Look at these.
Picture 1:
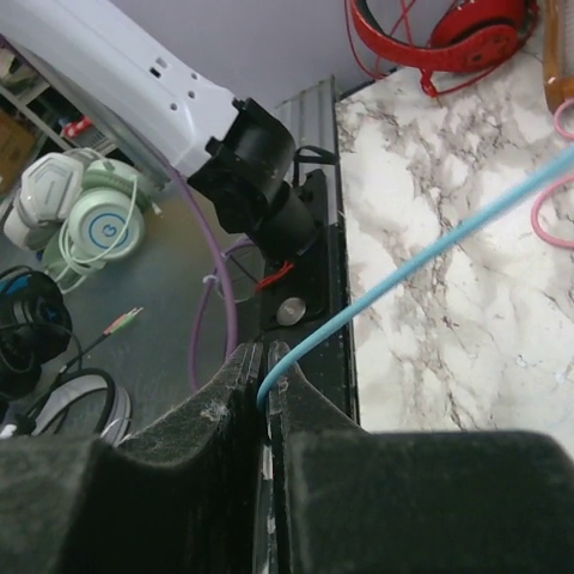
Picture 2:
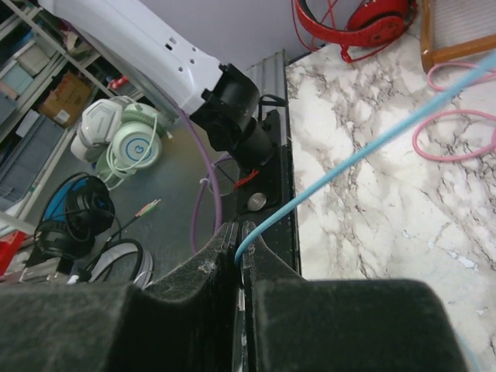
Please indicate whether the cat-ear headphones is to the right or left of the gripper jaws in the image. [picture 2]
Right.

